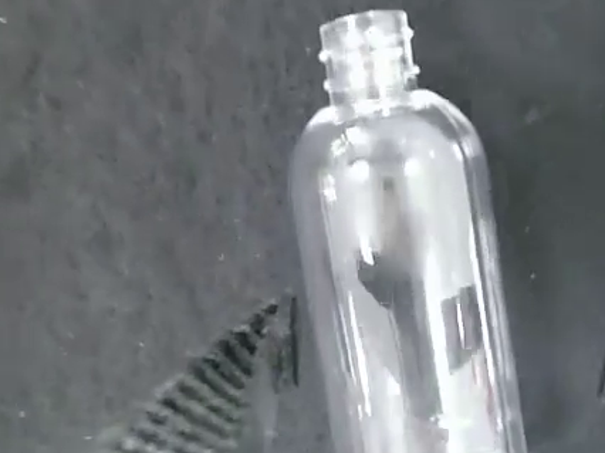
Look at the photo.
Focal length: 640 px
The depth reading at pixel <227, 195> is 163 mm.
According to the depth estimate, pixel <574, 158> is 149 mm from the camera.
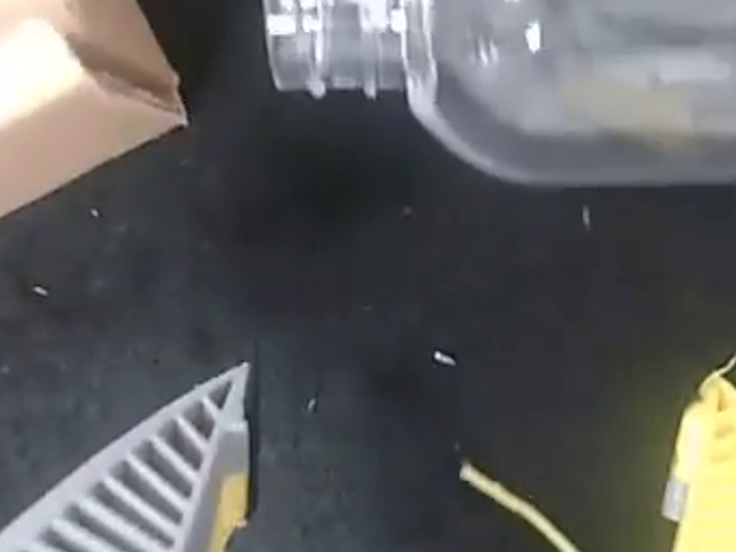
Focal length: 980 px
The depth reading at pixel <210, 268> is 150 mm.
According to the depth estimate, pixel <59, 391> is 152 mm from the camera.
